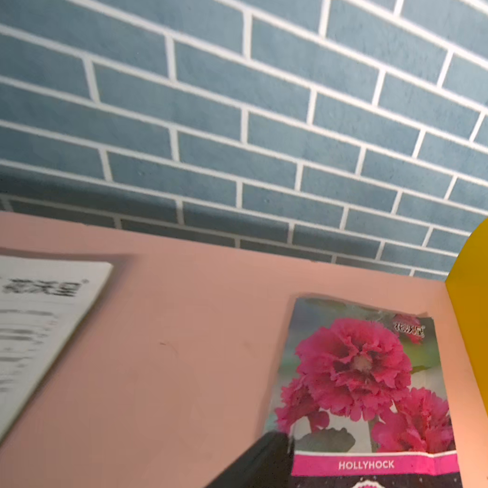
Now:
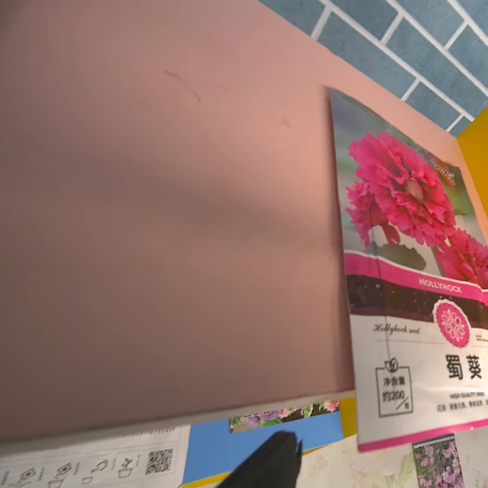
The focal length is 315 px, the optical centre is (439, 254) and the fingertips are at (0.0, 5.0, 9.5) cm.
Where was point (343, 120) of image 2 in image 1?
[298, 322]
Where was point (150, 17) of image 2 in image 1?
[164, 304]
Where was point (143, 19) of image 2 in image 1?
[159, 308]
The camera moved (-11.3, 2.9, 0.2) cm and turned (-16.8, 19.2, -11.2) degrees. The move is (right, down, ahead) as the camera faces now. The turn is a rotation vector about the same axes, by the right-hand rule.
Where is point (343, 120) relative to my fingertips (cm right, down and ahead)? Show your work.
Same point in image 1: (298, 322)
Lens distortion: small
Corrected for the turn = (298, 322) rotated by (16.8, -19.2, 11.2) degrees = (140, 186)
Disparity in x = 140 - 343 = -203 px
Pixels from centre = 140 - 439 = -299 px
Depth = (focal length * move right - pixels from centre * move ahead) / disparity = (315 * (-11.3) - (-299) * 0.2) / (-203) = (-3559.5 - (-59.8)) / (-203) = -3499.7 / (-203) = 17.2 cm
Right of the camera ~ -5.2 cm
Down from the camera ~ -6.8 cm
Offset = (right, down, depth) - fingertips = (-5.2, -6.8, 17.2) - (0.0, 5.0, 9.5) = (-5.2, -11.8, 7.7) cm
Would closing now pinch that exact spot? no
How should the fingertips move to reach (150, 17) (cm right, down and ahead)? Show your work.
Same point in image 1: (164, 304)
Lens distortion: small
Corrected for the turn = (164, 304) rotated by (16.8, -19.2, 11.2) degrees = (-125, 112)
Disparity in x = -125 - 150 = -275 px
Pixels from centre = -125 - 439 = -564 px
Depth = (focal length * move right - pixels from centre * move ahead) / disparity = (315 * (-11.3) - (-564) * 0.2) / (-275) = (-3559.5 - (-112.8)) / (-275) = -3446.7 / (-275) = 12.5 cm
Right of the camera ~ -11.4 cm
Down from the camera ~ -8.8 cm
Offset = (right, down, depth) - fingertips = (-11.4, -8.8, 12.5) - (0.0, 5.0, 9.5) = (-11.4, -13.8, 3.0) cm
Would closing now pinch that exact spot? no
